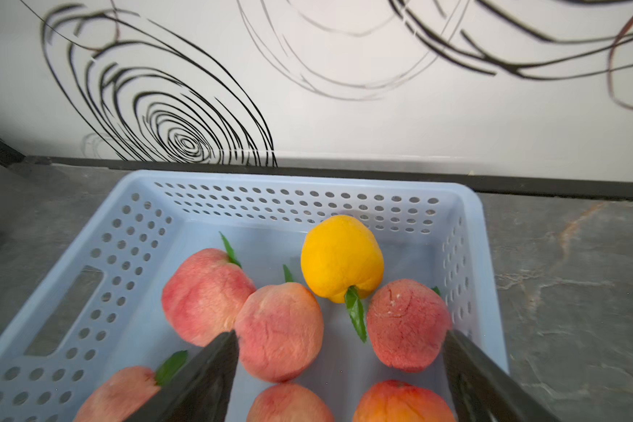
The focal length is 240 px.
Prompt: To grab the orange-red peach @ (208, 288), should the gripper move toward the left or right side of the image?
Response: Left.

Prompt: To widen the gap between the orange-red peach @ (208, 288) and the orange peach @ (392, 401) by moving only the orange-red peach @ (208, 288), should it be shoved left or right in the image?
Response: Left.

